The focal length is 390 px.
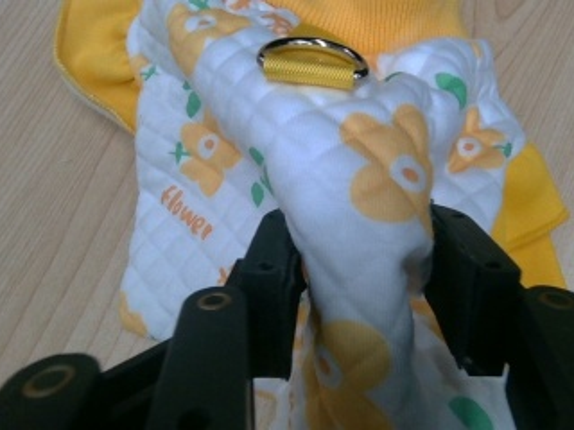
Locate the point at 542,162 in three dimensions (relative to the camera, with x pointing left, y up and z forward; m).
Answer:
(-0.099, 0.021, 0.142)

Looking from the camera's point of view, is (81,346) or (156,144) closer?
(156,144)

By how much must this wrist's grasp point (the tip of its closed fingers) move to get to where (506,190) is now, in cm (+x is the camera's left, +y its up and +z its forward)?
(-5.7, 1.6, 1.8)

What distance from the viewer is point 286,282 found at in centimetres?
7.6

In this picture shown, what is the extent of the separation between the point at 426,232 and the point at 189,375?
0.052 m

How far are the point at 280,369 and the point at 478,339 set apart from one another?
3.9 cm

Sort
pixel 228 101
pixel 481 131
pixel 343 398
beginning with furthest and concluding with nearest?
pixel 481 131
pixel 228 101
pixel 343 398

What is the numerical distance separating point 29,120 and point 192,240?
0.353ft

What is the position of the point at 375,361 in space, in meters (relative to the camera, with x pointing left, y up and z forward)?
(-0.017, -0.028, 0.073)

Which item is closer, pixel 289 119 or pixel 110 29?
pixel 289 119

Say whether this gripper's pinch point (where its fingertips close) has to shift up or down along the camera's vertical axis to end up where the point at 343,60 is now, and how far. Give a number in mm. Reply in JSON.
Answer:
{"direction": "up", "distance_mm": 43}

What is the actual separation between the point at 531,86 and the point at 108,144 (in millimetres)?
183

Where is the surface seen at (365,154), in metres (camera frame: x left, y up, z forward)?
(-0.016, 0.013, 0.080)

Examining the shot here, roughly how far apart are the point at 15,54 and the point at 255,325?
180 mm

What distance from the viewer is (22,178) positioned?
175 millimetres

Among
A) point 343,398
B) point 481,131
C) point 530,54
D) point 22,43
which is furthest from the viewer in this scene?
point 22,43

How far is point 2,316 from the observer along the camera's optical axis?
0.168 m

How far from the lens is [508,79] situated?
0.159m

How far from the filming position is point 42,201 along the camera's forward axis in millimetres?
173

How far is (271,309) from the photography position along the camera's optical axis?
0.246 ft

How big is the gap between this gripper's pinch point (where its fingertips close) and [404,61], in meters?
0.059

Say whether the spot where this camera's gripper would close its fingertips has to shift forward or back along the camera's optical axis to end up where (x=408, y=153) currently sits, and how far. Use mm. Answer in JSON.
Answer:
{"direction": "back", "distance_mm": 28}

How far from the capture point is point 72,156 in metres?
0.174

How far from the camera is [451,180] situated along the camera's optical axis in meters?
0.121

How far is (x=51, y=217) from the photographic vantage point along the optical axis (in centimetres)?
17.1

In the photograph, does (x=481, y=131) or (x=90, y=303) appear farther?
(x=90, y=303)

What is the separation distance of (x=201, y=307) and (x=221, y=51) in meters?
0.065
